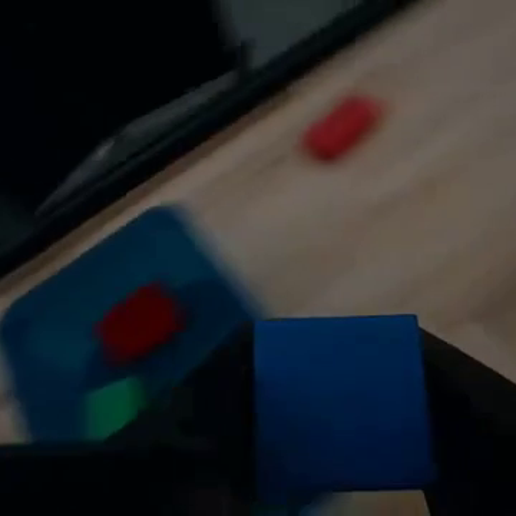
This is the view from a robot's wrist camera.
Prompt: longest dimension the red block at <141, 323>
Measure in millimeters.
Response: I'd put the red block at <141, 323> at 52 millimeters.

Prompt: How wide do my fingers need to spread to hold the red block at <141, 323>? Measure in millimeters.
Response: Approximately 36 millimeters.

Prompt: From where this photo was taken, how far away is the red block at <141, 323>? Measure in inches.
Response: Around 11.3 inches.

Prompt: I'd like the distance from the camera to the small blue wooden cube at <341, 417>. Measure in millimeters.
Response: Roughly 74 millimeters.

